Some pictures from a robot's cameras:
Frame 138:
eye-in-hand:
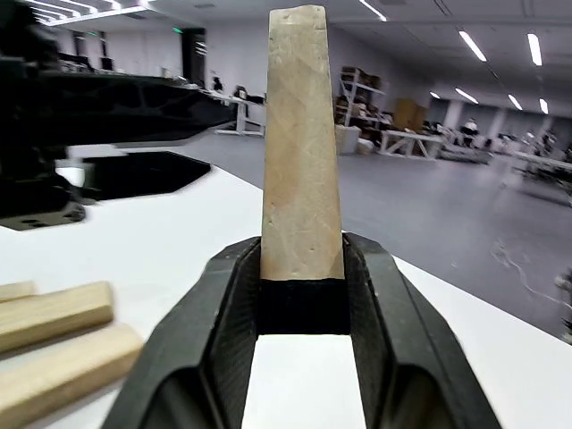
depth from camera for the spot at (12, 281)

roughly 0.282 m

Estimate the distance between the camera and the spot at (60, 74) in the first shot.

roughly 0.121 m

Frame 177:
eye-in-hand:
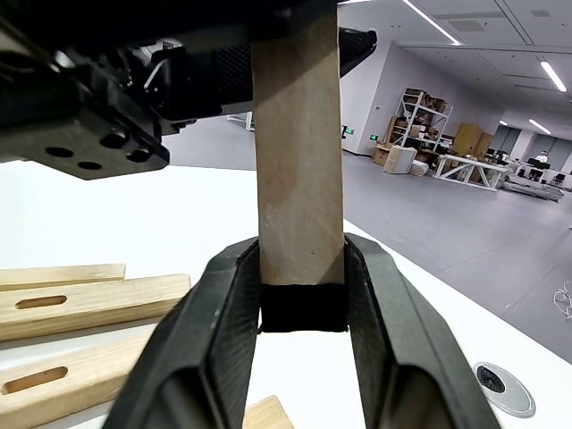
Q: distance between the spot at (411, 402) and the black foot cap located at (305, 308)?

roughly 0.043 m

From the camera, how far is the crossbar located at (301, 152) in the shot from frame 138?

roughly 0.106 m

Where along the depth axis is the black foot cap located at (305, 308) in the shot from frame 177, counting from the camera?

roughly 0.091 m

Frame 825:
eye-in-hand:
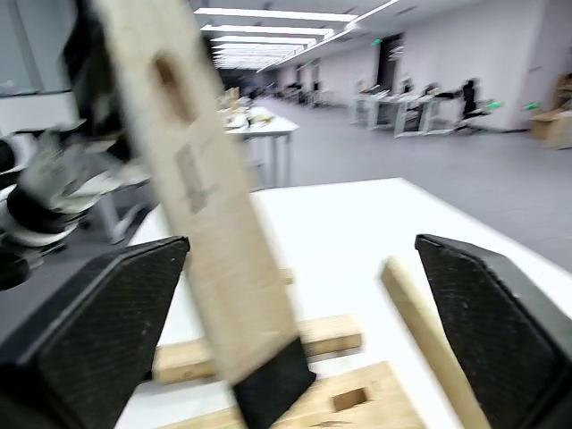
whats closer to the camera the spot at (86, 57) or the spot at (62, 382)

the spot at (62, 382)

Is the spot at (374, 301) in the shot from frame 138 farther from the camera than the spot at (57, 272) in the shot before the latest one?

no

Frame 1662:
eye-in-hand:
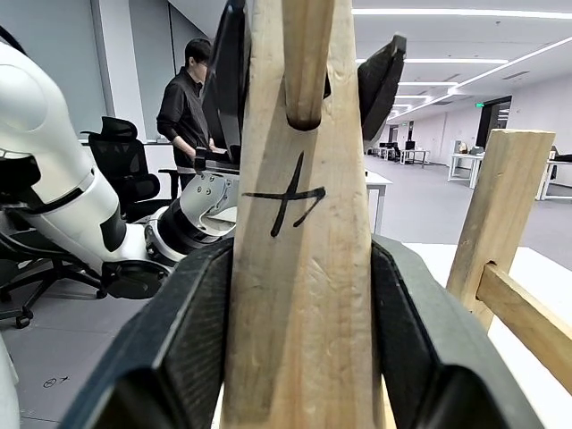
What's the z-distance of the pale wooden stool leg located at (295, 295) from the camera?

roughly 0.075 m

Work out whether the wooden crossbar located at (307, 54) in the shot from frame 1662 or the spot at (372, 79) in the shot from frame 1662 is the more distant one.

the spot at (372, 79) in the shot from frame 1662

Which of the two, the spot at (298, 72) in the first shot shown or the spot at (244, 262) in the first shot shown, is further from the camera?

the spot at (298, 72) in the first shot shown

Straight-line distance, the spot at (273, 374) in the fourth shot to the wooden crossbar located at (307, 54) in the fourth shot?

roughly 0.084 m

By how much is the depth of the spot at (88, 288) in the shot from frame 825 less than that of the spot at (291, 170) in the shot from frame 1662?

0.026 m

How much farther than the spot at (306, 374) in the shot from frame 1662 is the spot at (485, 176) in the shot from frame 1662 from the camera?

roughly 0.134 m

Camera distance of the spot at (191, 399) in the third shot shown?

roughly 0.265 m

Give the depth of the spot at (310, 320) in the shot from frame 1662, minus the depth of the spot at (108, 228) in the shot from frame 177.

-0.312 m

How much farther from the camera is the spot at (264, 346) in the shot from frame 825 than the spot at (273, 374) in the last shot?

0.039 m

